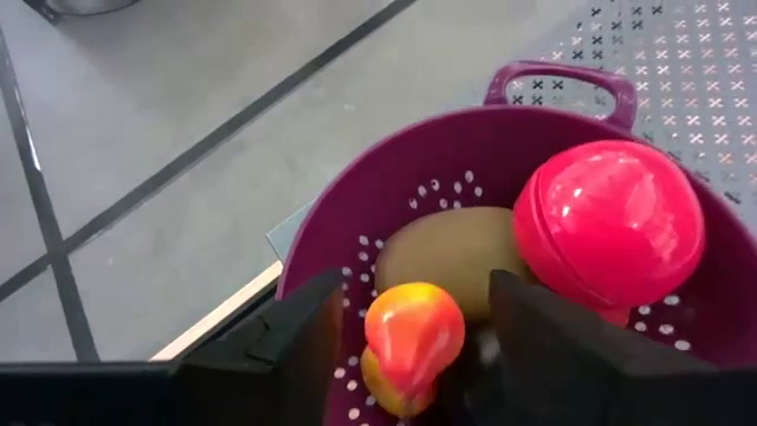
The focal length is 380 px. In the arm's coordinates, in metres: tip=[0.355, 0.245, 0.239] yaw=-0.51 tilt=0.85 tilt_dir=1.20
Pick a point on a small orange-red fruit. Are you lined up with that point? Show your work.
Small orange-red fruit: pixel (413, 335)
Spot straight below the gripper: (420, 294)
Gap right in the image ≈ -0.002 m
Gap up in the image ≈ -0.013 m
Image right, in the arm's axes = (cos(yaw), sin(yaw)) = (cos(-0.51), sin(-0.51)) = (0.873, -0.488)
Image up, in the arm's axes = (-sin(yaw), cos(yaw)) = (0.488, 0.873)
Move = gap right * image right + gap up * image up = -0.002 * (0.873, -0.488) + (-0.013) * (0.488, 0.873) = (-0.008, -0.010) m
New position = tip + move = (0.355, 0.245) + (-0.008, -0.010) = (0.347, 0.235) m
Distance to move = sqrt((-0.008)^2 + (-0.010)^2) = 0.013 m
Lined up (within 0.02 m)? 0.013 < 0.02, so yes
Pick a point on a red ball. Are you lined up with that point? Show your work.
Red ball: pixel (609, 225)
Spot straight below the gripper: (420, 294)
Gap right in the image ≈ 0.055 m
Gap up in the image ≈ 0.014 m
Image right, in the arm's axes = (cos(yaw), sin(yaw)) = (cos(-0.51), sin(-0.51)) = (0.873, -0.488)
Image up, in the arm's axes = (-sin(yaw), cos(yaw)) = (0.488, 0.873)
Move = gap right * image right + gap up * image up = 0.055 * (0.873, -0.488) + 0.014 * (0.488, 0.873) = (0.055, -0.015) m
New position = tip + move = (0.355, 0.245) + (0.055, -0.015) = (0.410, 0.230) m
Distance to move = sqrt(0.055^2 + (-0.015)^2) = 0.057 m
Lined up (within 0.02 m)? 0.057 >= 0.02, so no
